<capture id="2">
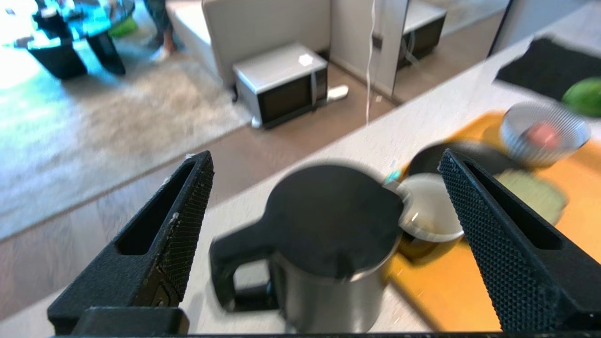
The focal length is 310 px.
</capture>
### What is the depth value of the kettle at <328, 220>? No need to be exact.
233 millimetres

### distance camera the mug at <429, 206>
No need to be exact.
387 millimetres

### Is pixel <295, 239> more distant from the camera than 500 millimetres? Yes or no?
No

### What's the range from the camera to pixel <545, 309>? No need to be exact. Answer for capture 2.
70 millimetres

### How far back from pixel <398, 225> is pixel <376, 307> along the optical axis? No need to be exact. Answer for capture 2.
72 millimetres

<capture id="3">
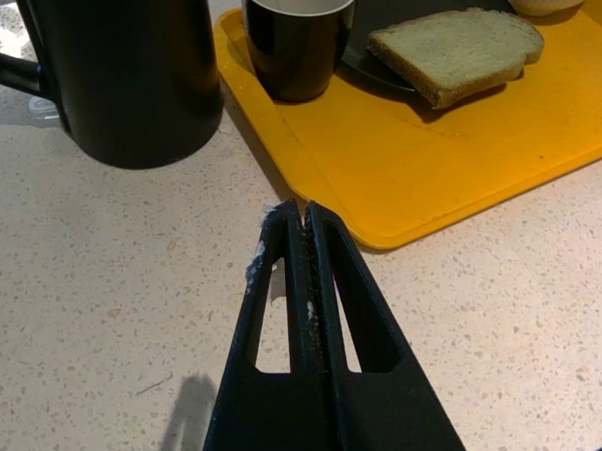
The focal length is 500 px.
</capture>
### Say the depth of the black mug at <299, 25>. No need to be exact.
377 millimetres

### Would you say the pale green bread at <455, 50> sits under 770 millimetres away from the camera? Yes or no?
Yes

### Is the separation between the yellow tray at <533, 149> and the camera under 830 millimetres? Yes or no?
Yes

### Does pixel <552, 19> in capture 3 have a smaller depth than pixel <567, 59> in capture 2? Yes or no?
Yes

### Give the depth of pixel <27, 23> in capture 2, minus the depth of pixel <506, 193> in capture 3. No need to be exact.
1590 millimetres

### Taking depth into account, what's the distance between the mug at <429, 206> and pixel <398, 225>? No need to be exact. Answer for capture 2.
177 millimetres

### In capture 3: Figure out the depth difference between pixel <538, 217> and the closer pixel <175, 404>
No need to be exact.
109 millimetres

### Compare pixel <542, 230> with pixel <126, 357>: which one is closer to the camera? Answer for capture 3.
Pixel <126, 357>

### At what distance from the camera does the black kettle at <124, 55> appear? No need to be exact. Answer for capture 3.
319 millimetres

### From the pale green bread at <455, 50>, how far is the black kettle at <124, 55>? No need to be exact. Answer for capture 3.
294 millimetres

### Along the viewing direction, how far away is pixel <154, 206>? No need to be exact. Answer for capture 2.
92 millimetres

